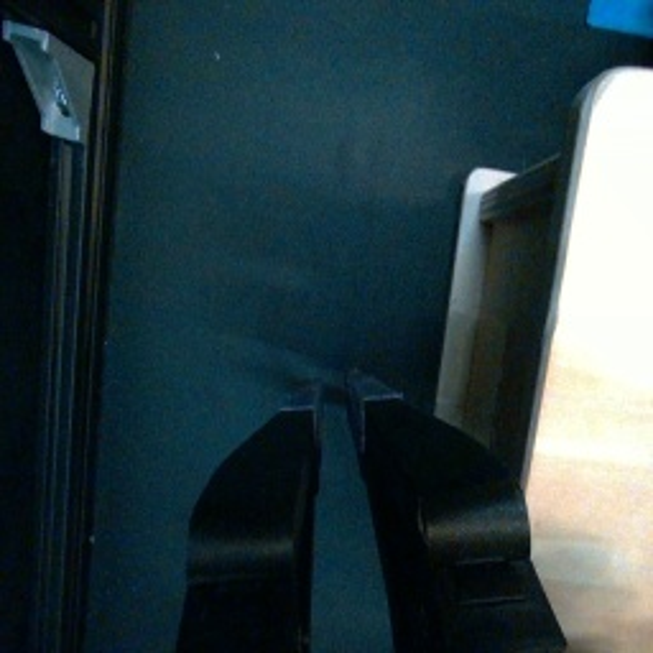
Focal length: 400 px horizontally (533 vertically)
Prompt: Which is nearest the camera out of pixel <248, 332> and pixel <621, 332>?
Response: Pixel <621, 332>

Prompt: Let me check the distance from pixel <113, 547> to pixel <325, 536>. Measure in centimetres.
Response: 11.5 cm

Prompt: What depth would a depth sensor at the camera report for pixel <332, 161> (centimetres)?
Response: 18.1 cm

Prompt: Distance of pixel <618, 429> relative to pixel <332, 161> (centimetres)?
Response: 13.6 cm

